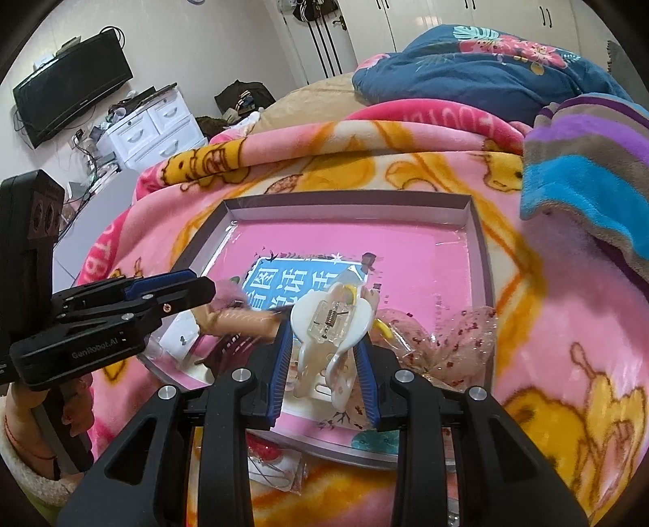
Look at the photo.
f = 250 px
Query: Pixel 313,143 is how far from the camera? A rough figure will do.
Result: Approximately 35 cm.
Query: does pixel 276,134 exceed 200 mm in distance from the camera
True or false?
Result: True.
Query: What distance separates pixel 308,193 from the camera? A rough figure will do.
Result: Approximately 27 cm.
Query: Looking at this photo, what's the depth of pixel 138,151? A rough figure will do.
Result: Approximately 95 cm.
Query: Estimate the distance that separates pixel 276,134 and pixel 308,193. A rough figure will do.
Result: Approximately 17 cm.
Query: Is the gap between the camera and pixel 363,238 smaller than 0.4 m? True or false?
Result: True.
